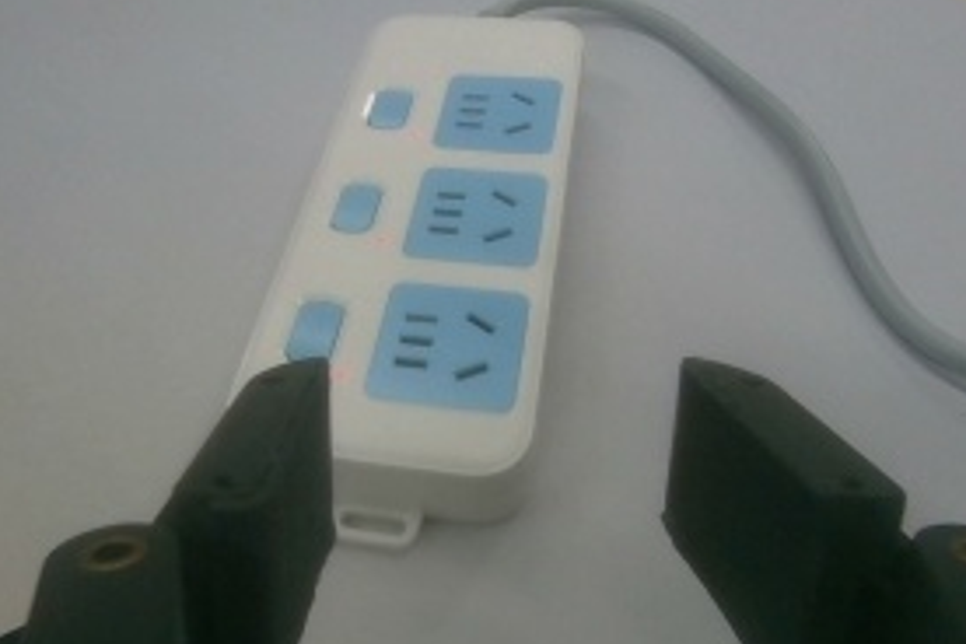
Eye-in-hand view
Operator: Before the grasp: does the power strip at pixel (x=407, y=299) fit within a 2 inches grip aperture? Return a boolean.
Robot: false
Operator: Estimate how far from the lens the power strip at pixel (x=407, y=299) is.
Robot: 18.8 centimetres
